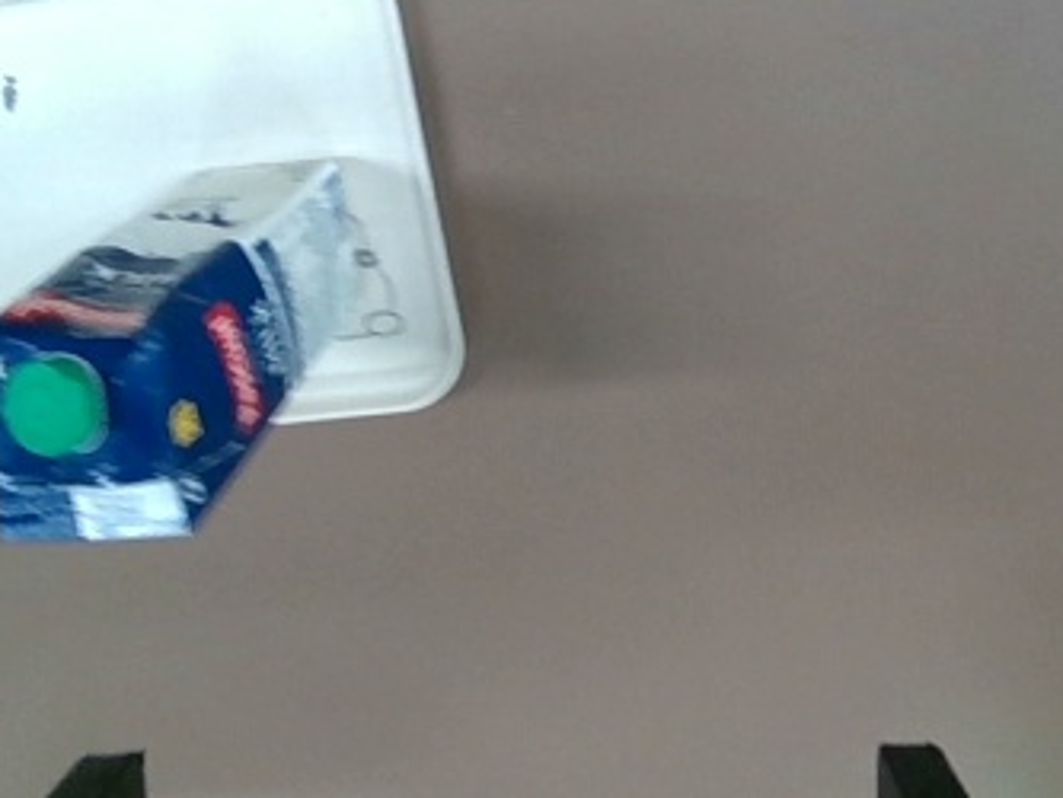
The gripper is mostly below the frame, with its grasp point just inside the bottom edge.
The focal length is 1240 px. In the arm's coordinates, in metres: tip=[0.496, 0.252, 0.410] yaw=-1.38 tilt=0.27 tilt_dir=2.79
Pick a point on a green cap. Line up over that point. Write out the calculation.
Green cap: pixel (52, 406)
Going straight down, the gripper lands at: (689, 142)
Gap right in the picture ≈ -0.188 m
Gap up in the picture ≈ -0.046 m
Picture right, in the arm's axes = (cos(yaw), sin(yaw)) = (cos(-1.38), sin(-1.38)) = (0.190, -0.982)
Picture up, in the arm's axes = (-sin(yaw), cos(yaw)) = (0.982, 0.190)
Move = gap right · picture right + gap up · picture up = -0.188 · (0.190, -0.982) + (-0.046) · (0.982, 0.190) = (-0.081, 0.176) m
Goal = tip + move = (0.496, 0.252) + (-0.081, 0.176) = (0.415, 0.428) m
Length of the move = √((-0.081)² + 0.176²) = 0.194 m
Lined up before moving (within 0.02 m)? 0.194 ≥ 0.02, so no
